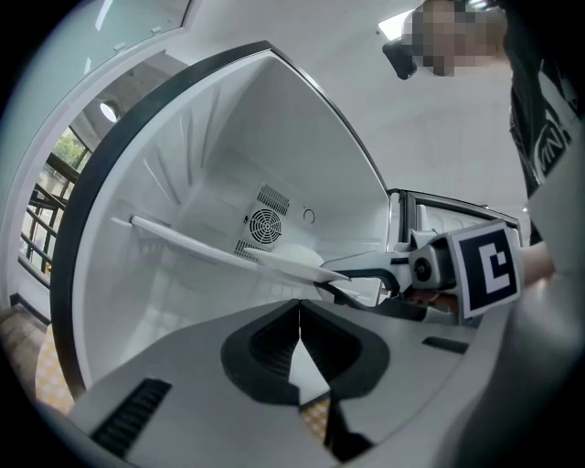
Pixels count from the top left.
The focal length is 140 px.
Q: Determine whether the spot at [214, 216] is positioned at a distance of less than 0.14 m from the camera. Reply YES or NO.
A: NO
Q: Is the spot at [235, 173] nearer to the point the photo was taken from than the spot at [196, 258]? Reply YES or NO.
A: NO
Q: Say whether the spot at [346, 205] is located less than 0.3 m from the camera that shot this. Reply YES or NO.
A: NO
Q: Which is closer to where the photo was taken from, the spot at [259, 164] or the spot at [288, 143]?
A: the spot at [288, 143]
Q: what is distance of the spot at [409, 183] to the camera
Give it in m.
A: approx. 0.250 m
Q: If you stretched a string from the spot at [259, 164] straight to the spot at [346, 205], how long would it be (m)?
A: approx. 0.250 m
